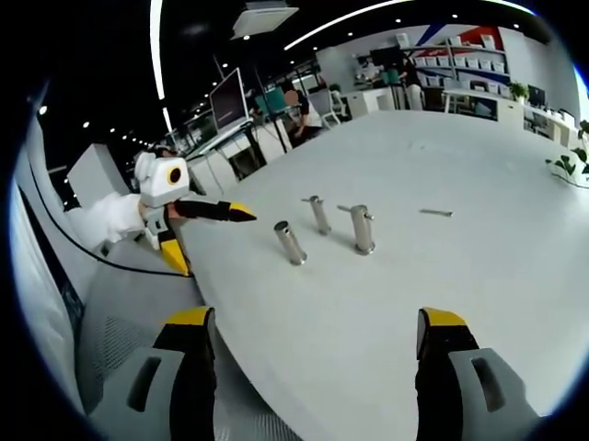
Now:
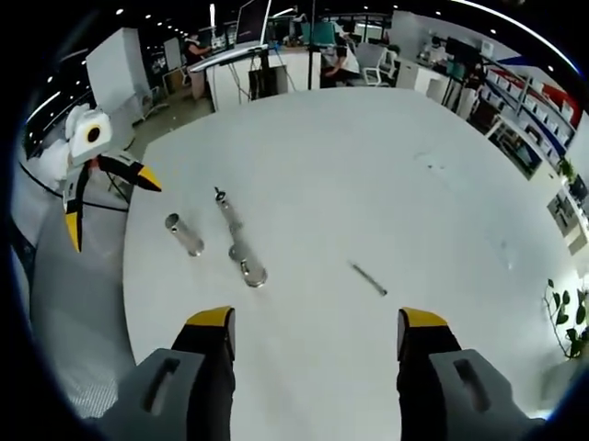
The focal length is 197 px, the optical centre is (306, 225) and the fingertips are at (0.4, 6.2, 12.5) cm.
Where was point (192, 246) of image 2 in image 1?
[298, 255]
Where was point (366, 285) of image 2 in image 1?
[436, 216]
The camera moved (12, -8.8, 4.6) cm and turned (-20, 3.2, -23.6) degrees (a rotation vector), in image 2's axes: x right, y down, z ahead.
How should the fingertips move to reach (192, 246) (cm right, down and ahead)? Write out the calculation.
In image 1: (298, 255)
Lens distortion: too large to triangulate
Estimated depth: about 20.6 cm
Right of the camera: about -13.5 cm
Down from the camera: about 2.6 cm
From the fingertips = (right, down, depth) - fingertips = (-13.5, 2.6, 20.6) - (0.4, 6.2, 12.5) = (-13.9, -3.6, 8.1) cm
Between the fingers? no
